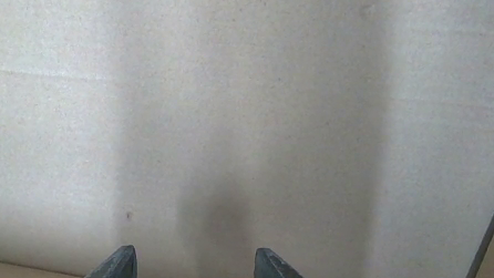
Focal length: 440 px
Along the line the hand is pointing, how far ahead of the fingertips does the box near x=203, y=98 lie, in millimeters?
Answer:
The box: 55 millimeters.
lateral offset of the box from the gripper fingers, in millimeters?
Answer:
Best guess: 3 millimeters right.
